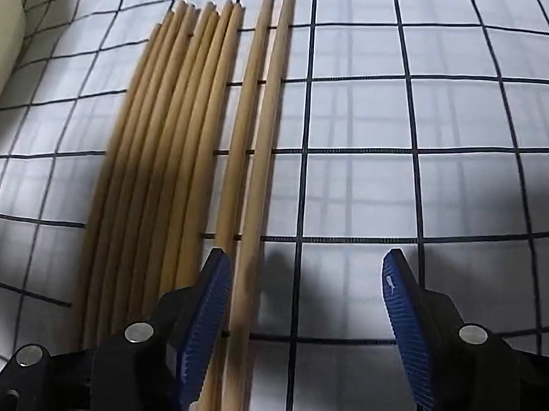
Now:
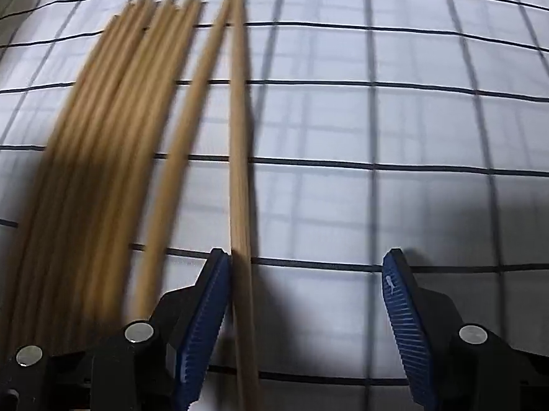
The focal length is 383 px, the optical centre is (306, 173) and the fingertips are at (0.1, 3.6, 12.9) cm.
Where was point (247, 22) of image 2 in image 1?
[288, 25]
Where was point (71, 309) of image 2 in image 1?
[146, 299]
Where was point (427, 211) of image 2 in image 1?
[463, 188]
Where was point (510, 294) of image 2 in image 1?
[540, 258]
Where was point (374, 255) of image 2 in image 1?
[419, 228]
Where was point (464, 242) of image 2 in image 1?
[499, 212]
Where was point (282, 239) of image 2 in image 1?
[338, 219]
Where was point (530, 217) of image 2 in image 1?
out of view
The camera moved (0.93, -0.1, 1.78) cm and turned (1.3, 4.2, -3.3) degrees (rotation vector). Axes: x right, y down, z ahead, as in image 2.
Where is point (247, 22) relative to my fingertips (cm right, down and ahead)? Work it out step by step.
In image 1: (288, 25)
Lens distortion: too large to triangulate
Estimated depth ≈ 18.5 cm
Right of the camera ≈ -3.1 cm
Down from the camera ≈ -7.8 cm
From the fingertips = (right, down, depth) - fingertips = (-3.1, -7.8, 18.5) - (0.1, 3.6, 12.9) = (-3.2, -11.4, 5.6) cm
Is that point where the fingertips would close? no
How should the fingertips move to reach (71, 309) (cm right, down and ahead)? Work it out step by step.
In image 1: (146, 299)
Lens distortion: too large to triangulate
Estimated depth ≈ 11.8 cm
Right of the camera ≈ -8.9 cm
Down from the camera ≈ 5.1 cm
From the fingertips = (right, down, depth) - fingertips = (-8.9, 5.1, 11.8) - (0.1, 3.6, 12.9) = (-9.0, 1.5, -1.1) cm
Is that point where the fingertips would close? no
